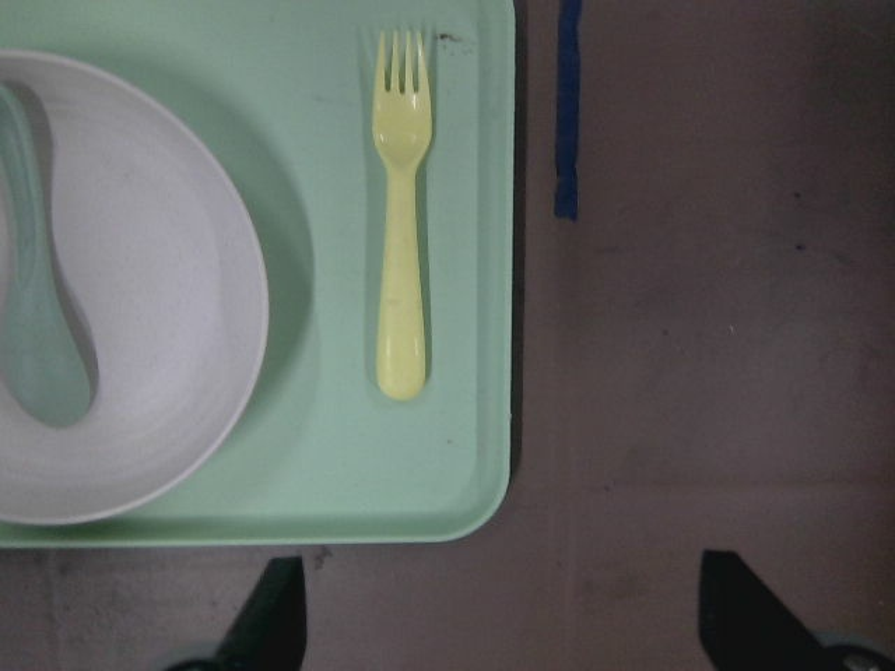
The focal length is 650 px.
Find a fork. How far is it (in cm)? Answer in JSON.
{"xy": [402, 108], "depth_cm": 28.2}
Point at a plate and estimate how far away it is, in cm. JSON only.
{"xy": [160, 262], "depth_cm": 28.9}
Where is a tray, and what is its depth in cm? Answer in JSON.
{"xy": [327, 462], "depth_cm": 30.7}
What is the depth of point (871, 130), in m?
0.294
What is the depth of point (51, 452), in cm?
30.0
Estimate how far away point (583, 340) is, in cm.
30.3
